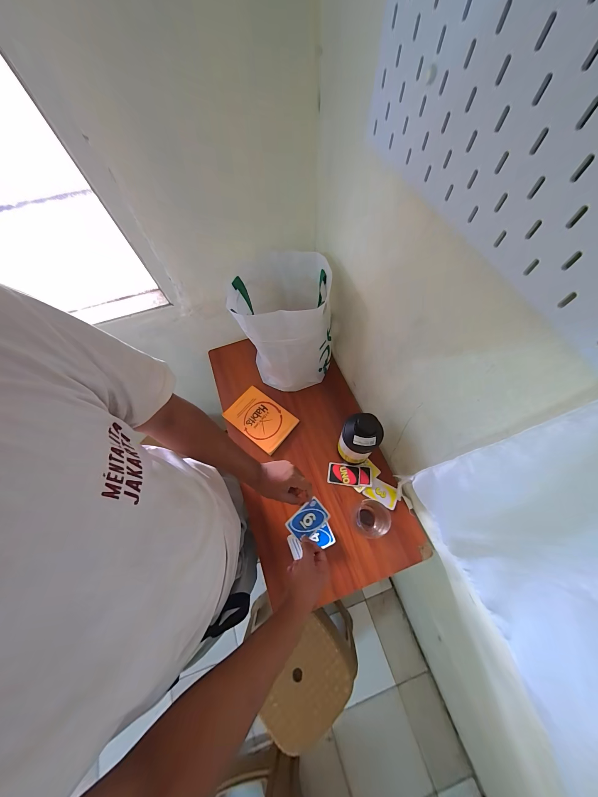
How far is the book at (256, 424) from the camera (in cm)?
77.9
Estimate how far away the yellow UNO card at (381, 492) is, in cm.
67.8
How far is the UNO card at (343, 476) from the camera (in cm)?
70.6
